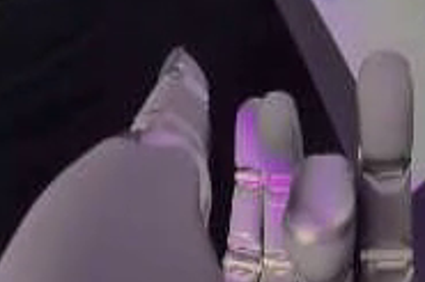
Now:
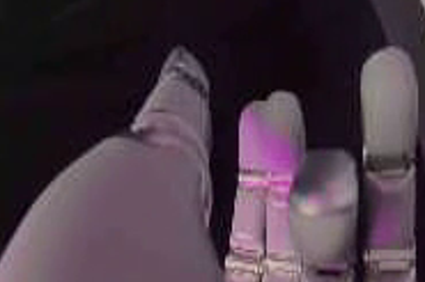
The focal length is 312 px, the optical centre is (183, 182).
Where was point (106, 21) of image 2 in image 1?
[58, 86]
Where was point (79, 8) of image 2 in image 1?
[32, 74]
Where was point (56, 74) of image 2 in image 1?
[11, 140]
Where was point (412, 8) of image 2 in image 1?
[326, 46]
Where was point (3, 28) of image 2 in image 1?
out of view
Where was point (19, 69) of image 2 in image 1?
out of view
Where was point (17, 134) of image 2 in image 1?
out of view
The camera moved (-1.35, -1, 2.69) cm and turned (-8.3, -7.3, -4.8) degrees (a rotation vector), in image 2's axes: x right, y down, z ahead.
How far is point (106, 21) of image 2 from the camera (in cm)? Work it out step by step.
Match in image 1: (58, 86)
Lens distortion: too large to triangulate
Depth ≈ 73.5 cm
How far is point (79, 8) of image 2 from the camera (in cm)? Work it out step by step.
Match in image 1: (32, 74)
Lens distortion: too large to triangulate
Depth ≈ 78.5 cm
